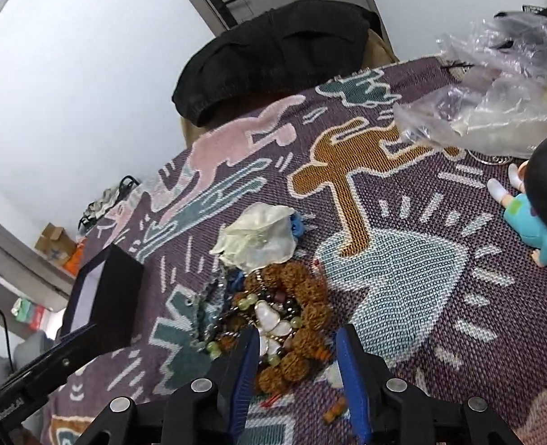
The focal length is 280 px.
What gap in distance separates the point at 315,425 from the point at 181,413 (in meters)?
0.113

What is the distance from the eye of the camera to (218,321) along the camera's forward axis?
19.5 cm

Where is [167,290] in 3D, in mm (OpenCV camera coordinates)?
(-120, 72, 288)

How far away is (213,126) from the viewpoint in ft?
1.984

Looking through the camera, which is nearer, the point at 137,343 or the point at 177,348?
the point at 177,348

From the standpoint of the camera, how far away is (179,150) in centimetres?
176.5

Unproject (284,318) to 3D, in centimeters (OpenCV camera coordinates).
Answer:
(0.7, 6.6, 18.3)

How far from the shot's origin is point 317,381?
0.494 ft

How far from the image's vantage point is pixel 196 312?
0.772 feet

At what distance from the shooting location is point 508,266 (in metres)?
0.129

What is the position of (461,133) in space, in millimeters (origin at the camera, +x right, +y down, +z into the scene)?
(132, -70, 160)

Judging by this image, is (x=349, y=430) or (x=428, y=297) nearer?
(x=349, y=430)

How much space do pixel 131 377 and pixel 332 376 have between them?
0.219m

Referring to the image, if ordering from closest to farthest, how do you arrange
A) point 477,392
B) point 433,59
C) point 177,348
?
1. point 477,392
2. point 177,348
3. point 433,59

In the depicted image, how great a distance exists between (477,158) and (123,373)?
420 mm

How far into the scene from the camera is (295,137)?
0.354 m

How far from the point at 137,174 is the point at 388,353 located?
6.685 feet

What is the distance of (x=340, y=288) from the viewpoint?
0.186 meters

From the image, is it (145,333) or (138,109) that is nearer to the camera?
(145,333)

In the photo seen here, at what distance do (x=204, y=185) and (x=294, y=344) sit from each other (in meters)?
0.293

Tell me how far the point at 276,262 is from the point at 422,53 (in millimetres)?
1396

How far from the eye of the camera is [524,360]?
9.0cm

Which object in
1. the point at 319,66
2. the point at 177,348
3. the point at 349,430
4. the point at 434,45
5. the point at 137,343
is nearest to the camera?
the point at 349,430
